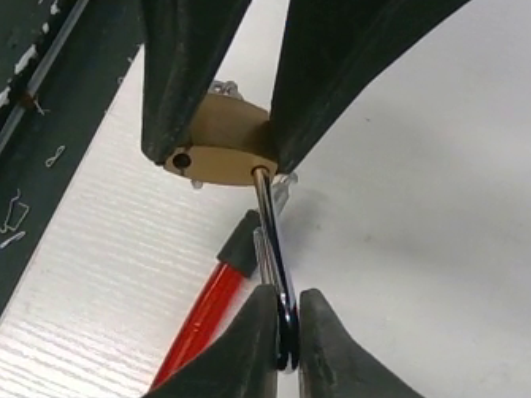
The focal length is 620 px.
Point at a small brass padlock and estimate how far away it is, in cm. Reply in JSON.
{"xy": [230, 141], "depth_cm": 16.0}
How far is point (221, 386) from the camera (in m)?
0.087
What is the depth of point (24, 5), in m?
0.297
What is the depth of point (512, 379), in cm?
26.4
